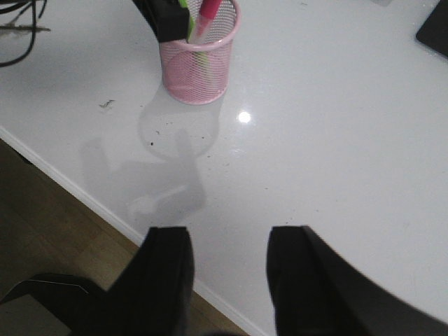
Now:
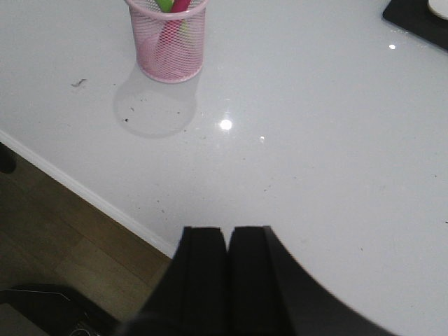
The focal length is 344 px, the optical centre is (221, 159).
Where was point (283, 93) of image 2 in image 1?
[308, 118]
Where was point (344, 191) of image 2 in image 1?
[365, 225]
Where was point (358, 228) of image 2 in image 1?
[377, 265]
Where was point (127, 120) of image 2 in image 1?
[152, 143]
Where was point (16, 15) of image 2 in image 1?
[46, 30]
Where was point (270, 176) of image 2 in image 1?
[290, 206]
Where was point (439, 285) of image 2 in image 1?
out of view
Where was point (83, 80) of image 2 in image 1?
[111, 101]
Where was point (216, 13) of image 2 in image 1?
[243, 31]
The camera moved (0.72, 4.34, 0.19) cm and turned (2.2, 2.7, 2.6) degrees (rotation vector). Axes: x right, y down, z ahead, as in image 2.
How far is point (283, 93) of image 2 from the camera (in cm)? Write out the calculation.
Same point in image 1: (308, 118)
Lens distortion: small
With the camera's turn undone = (308, 118) rotated by (-2.2, -2.7, -2.6) degrees = (289, 128)
Disparity in y = 128 - 93 = 35 px
Pixels from centre = 128 - 159 = -31 px
Depth = (focal length * move down - pixels from centre * move ahead) / disparity = (344 * 4.34 - (-31) * 0.19) / 35 = (1492.96 - (-5.89)) / 35 = 1498.85 / 35 = 42.8 cm
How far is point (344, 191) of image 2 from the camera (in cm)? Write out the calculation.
Same point in image 1: (365, 225)
Lens distortion: small
With the camera's turn undone = (365, 225) rotated by (-2.2, -2.7, -2.6) degrees = (350, 231)
Disparity in y = 231 - 191 = 40 px
Pixels from centre = 231 - 159 = 72 px
Depth = (focal length * move down - pixels from centre * move ahead) / disparity = (344 * 4.34 - 72 * 0.19) / 40 = (1492.96 - 13.68) / 40 = 1479.28 / 40 = 37.0 cm
